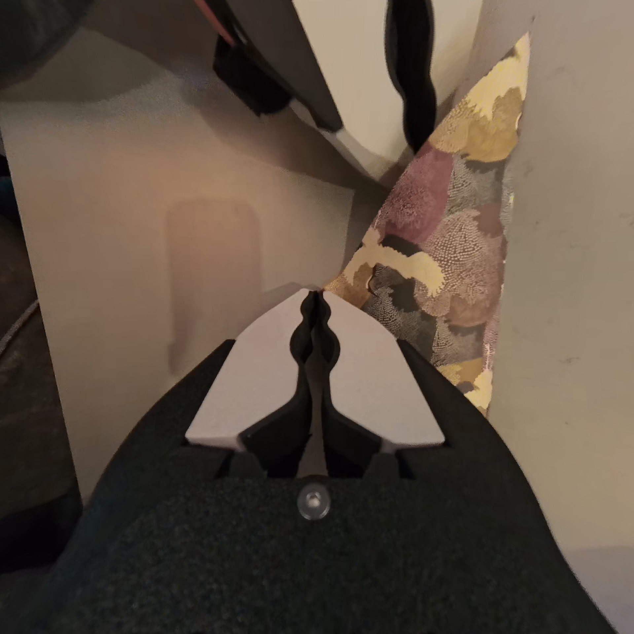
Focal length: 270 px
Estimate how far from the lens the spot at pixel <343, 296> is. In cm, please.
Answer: 13.9 centimeters.
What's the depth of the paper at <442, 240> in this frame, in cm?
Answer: 9.9 centimeters.
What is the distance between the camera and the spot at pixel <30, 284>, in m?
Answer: 0.182 meters.
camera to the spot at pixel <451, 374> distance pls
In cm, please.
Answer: 10.8 centimeters.
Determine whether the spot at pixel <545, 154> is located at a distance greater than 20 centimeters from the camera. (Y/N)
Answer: N.
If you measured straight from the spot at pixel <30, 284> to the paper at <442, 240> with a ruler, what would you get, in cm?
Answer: 25.7 centimeters.
